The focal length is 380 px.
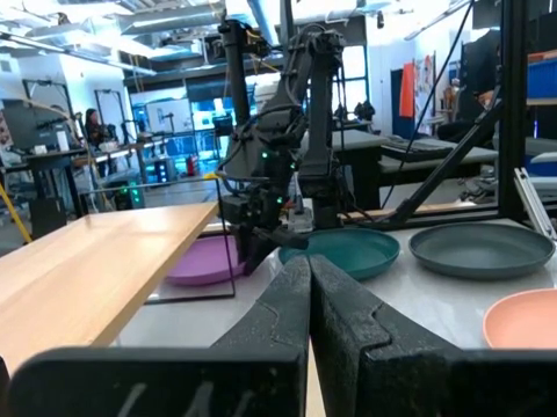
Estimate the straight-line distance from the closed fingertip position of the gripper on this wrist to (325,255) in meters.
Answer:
0.572

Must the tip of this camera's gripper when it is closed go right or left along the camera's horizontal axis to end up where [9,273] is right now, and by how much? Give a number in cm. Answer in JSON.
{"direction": "left", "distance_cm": 26.3}

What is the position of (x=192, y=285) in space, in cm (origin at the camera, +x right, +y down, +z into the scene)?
(-14.3, 12.8, 61.8)

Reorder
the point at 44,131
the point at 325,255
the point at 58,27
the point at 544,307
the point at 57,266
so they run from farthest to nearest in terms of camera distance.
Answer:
1. the point at 58,27
2. the point at 44,131
3. the point at 325,255
4. the point at 544,307
5. the point at 57,266

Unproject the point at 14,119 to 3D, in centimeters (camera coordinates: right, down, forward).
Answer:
(-248.6, -83.6, 346.6)

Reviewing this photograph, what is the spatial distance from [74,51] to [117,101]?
0.809m

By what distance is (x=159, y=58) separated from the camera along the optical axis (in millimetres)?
5103

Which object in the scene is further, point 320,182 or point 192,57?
point 192,57

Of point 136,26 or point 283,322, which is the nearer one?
point 283,322

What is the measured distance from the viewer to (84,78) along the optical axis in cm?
495.0

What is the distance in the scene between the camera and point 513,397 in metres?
0.035

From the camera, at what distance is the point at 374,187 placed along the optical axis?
45.05 inches

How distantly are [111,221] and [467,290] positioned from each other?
1.581ft

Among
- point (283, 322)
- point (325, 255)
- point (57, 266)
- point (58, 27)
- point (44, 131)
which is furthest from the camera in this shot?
point (58, 27)

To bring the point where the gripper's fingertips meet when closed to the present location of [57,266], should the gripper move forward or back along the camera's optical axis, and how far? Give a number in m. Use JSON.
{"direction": "forward", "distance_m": 0.241}

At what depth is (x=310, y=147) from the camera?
73.1 centimetres

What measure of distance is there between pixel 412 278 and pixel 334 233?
193mm

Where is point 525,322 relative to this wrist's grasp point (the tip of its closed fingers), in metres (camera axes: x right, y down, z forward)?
(0.264, 0.106, 0.305)

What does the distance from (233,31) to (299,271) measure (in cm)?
115.8

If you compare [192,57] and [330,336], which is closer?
[330,336]

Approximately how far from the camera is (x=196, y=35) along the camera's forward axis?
16.614 ft

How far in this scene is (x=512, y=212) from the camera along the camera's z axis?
2.463 ft

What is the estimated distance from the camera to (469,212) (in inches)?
31.21

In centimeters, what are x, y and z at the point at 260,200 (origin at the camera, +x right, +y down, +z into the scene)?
(-2.7, -1.1, 57.1)

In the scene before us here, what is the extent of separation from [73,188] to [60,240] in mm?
4106

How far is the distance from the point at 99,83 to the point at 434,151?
5068mm

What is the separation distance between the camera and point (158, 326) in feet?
1.684
